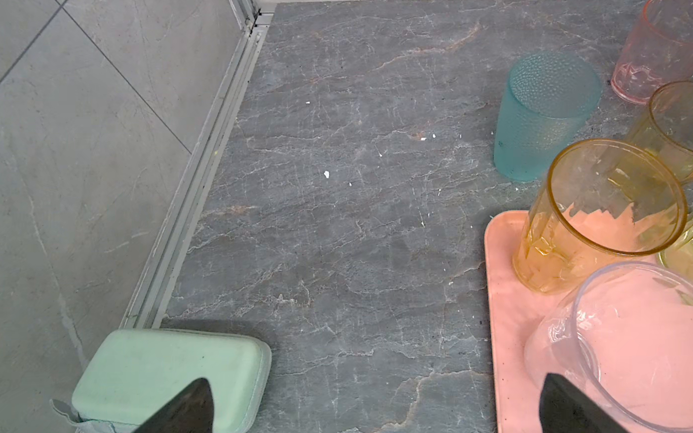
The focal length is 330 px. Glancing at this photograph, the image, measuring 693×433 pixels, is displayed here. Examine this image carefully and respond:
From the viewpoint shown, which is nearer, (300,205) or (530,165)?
(530,165)

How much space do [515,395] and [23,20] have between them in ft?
1.728

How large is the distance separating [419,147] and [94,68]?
36.7cm

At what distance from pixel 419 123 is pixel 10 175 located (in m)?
0.411

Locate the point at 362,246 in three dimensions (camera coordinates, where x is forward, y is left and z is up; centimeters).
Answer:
(37.1, -2.0, -3.0)

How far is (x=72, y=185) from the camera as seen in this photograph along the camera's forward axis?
36.9 cm

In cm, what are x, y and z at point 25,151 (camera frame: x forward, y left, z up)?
(32.5, 28.4, 5.5)

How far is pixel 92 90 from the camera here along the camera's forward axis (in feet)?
1.245

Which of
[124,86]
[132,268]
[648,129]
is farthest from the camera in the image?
[132,268]

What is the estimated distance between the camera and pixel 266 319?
35.6 cm

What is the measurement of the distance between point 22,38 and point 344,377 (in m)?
0.401

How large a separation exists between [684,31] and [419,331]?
0.447 meters

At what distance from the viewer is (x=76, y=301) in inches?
15.13

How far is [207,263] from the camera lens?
0.397m

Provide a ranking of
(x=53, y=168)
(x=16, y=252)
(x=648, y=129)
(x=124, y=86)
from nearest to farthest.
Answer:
(x=648, y=129) → (x=16, y=252) → (x=53, y=168) → (x=124, y=86)

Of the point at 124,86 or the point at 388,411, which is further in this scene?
the point at 124,86

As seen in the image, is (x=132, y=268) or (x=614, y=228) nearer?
(x=614, y=228)

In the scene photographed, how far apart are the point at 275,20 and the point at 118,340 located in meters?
0.489

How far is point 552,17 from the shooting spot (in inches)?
18.53

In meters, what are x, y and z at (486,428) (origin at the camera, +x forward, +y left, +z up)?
(0.280, -0.122, -0.171)

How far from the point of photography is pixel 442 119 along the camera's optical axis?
426 millimetres

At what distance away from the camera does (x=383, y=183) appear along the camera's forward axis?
40.0cm

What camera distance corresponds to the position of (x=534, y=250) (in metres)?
0.260
